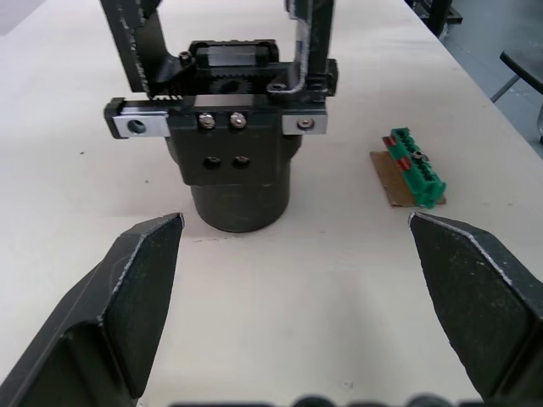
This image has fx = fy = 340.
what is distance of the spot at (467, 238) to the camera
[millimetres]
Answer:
73 mm
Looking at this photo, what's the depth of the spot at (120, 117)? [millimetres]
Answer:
111 mm
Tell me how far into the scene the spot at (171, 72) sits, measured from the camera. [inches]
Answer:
4.8 in
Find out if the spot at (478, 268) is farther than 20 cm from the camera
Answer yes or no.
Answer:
no
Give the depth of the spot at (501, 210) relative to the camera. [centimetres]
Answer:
15.2 cm
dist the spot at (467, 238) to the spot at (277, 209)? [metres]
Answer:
0.088 m
